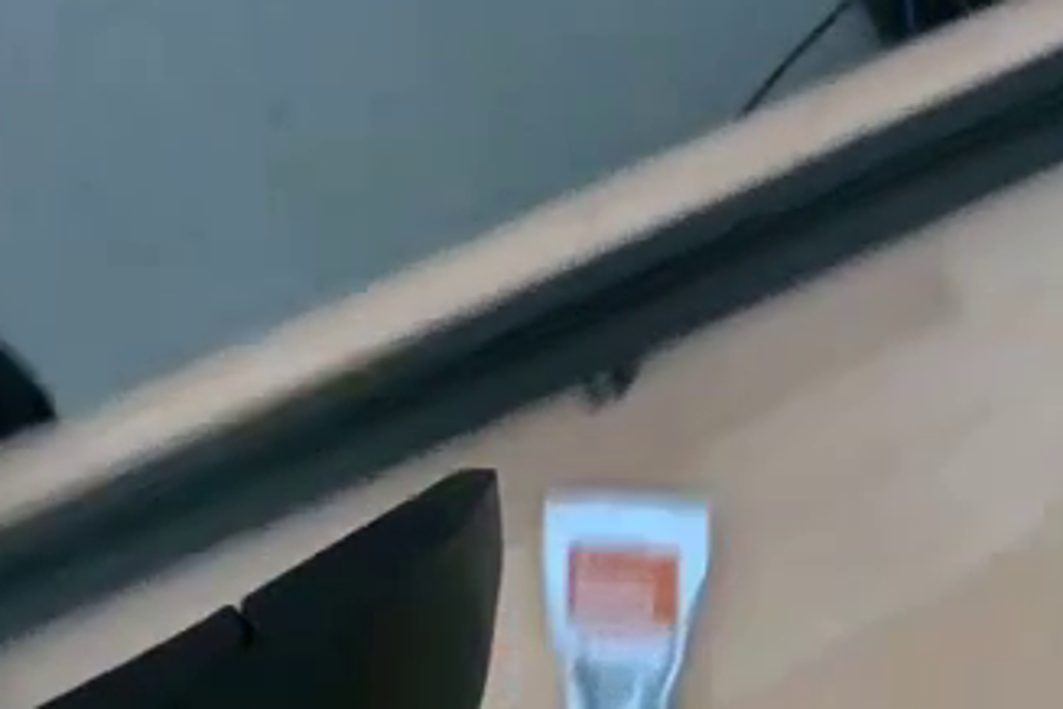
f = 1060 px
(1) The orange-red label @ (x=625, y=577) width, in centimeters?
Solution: 2 cm
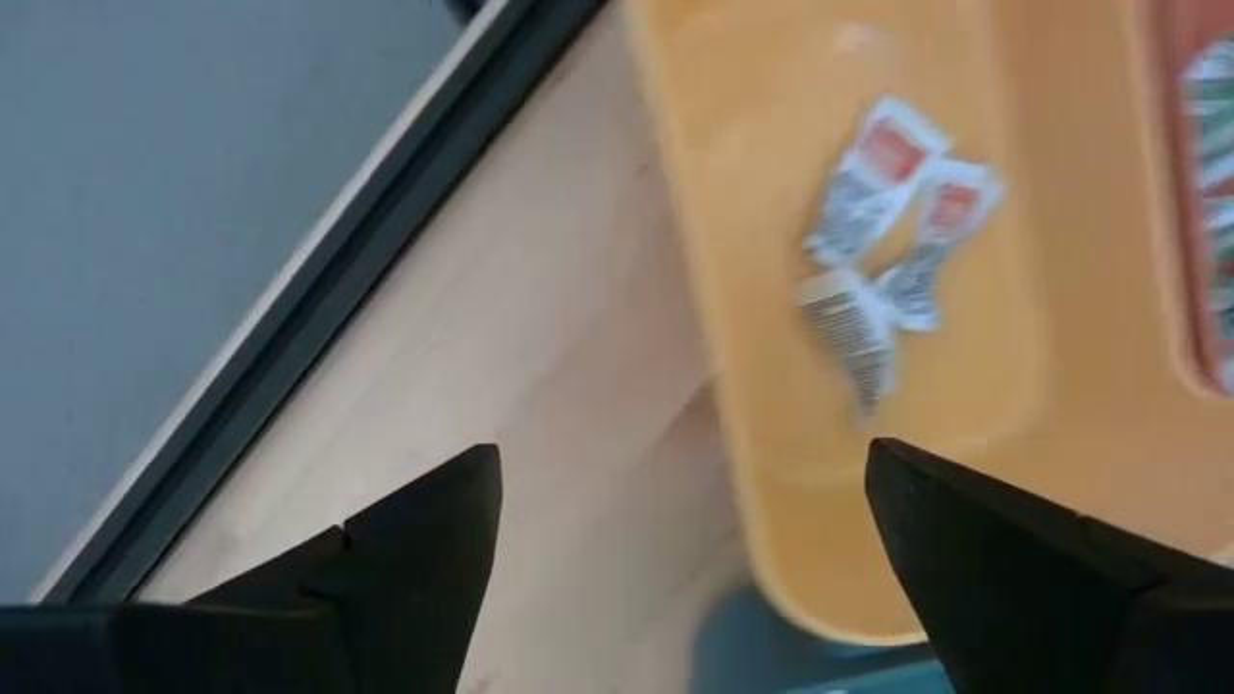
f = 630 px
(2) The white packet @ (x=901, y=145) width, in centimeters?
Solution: 3 cm
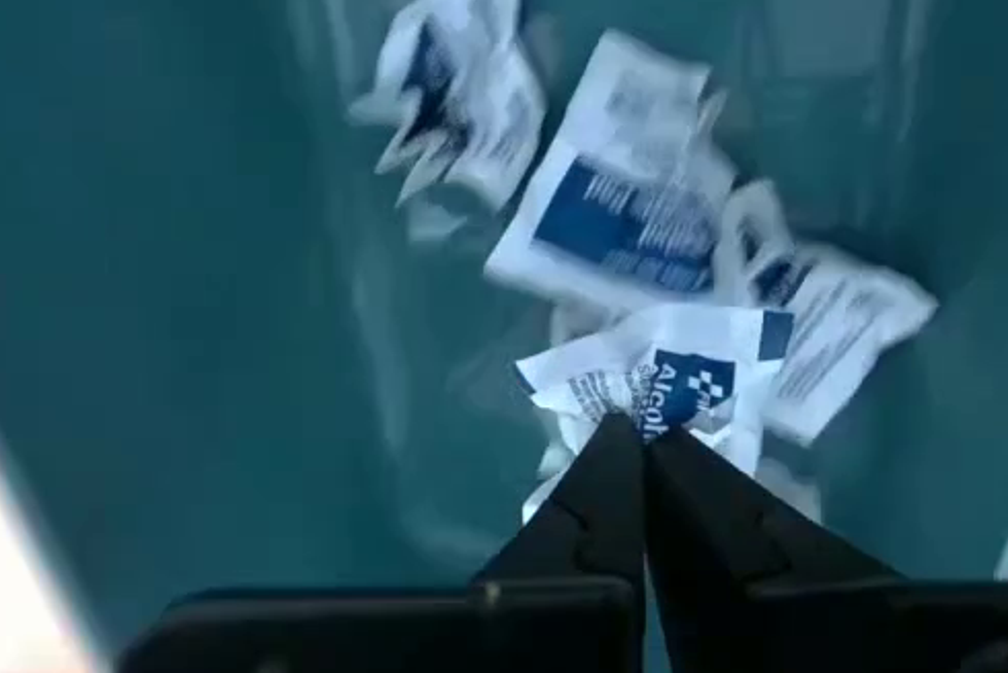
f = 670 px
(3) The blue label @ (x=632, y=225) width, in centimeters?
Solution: 2 cm
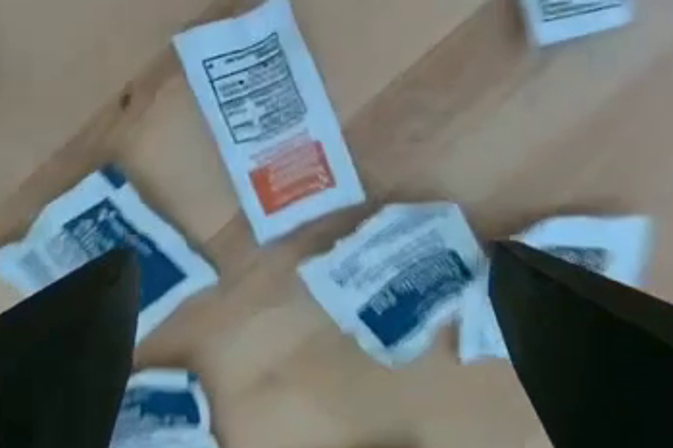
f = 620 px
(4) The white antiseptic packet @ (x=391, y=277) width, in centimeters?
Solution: 5 cm
